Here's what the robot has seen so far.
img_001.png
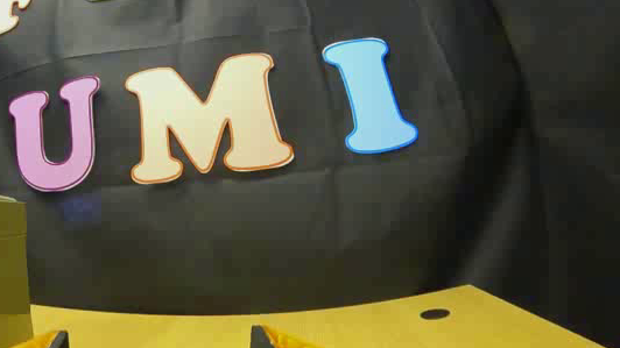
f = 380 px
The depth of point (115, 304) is 737 millimeters.
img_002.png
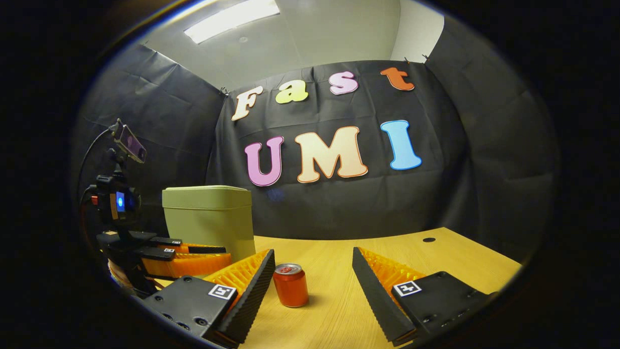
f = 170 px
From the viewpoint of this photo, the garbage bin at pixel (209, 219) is 260 millimeters away.
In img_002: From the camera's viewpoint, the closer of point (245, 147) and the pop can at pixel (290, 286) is the pop can at pixel (290, 286).
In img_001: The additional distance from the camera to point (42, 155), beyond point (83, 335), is 179 millimeters.
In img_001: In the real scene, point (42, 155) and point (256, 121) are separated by 551 millimeters, point to point.
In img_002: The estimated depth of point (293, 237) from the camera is 833 millimeters.
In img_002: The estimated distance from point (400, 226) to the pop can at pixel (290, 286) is 659 millimeters.
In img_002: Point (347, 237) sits 743 millimeters from the camera.
